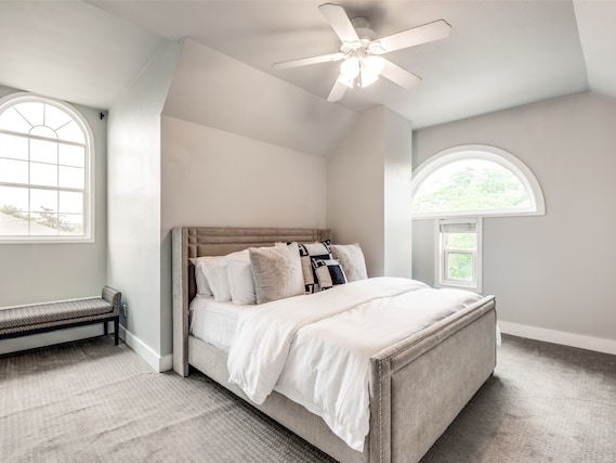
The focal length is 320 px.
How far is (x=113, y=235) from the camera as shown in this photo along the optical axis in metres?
3.75

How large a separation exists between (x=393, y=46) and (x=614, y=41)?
1630 mm

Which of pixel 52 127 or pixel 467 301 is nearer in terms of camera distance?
pixel 467 301

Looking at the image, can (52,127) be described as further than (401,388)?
Yes

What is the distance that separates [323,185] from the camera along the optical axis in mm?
4375

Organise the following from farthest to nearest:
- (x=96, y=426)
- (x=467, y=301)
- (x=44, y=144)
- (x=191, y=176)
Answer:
(x=44, y=144)
(x=191, y=176)
(x=467, y=301)
(x=96, y=426)

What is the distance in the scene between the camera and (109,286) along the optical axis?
12.6 ft

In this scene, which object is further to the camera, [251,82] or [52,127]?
[52,127]

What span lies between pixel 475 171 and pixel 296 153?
2367mm

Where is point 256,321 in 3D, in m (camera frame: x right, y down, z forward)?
(-0.33, 0.57, 2.00)

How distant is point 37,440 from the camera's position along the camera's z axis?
1842mm

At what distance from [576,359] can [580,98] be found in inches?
106

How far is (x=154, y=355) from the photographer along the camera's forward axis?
285 cm

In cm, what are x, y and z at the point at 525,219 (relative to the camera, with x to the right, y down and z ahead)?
(255, -14, 375)

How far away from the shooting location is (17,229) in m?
3.41

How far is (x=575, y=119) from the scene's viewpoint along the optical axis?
11.3ft

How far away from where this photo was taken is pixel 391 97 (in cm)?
352

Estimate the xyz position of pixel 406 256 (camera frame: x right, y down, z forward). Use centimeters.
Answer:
(129, 33, 417)

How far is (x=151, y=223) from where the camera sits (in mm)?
2893

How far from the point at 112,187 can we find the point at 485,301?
4.11 m

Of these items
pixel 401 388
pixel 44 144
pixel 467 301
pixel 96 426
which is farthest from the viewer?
pixel 44 144

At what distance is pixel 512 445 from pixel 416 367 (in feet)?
3.06

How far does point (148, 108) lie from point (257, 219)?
4.92 feet
